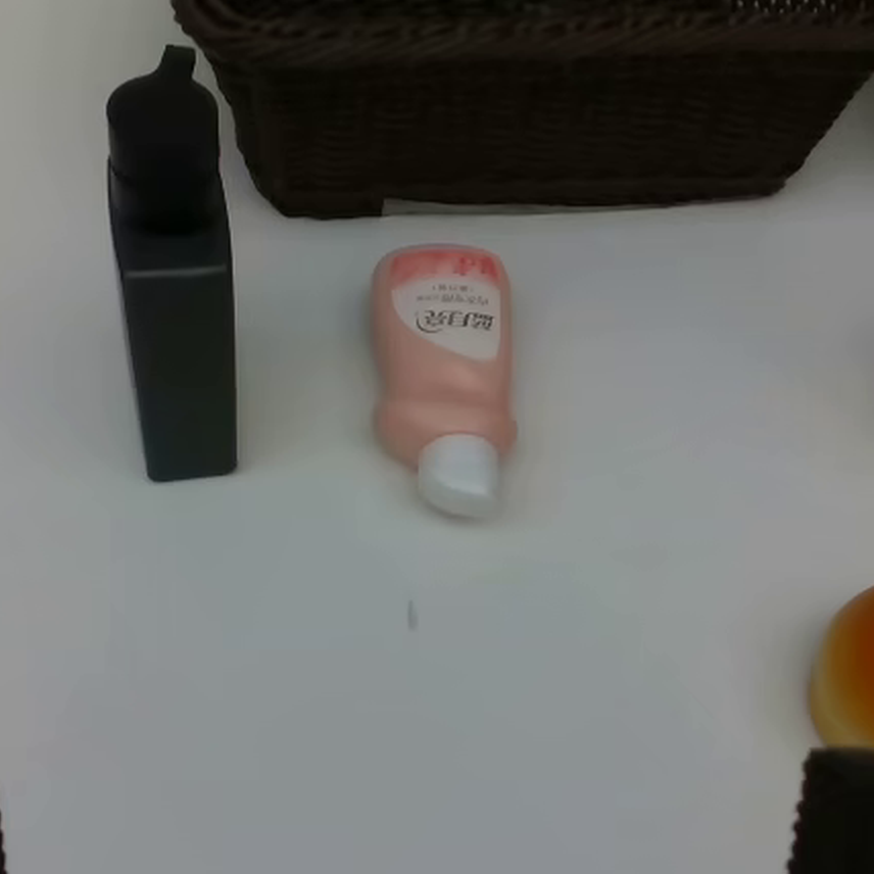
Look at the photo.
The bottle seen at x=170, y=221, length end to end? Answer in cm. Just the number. 14.0
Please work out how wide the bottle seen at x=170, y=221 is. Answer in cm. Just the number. 3.3
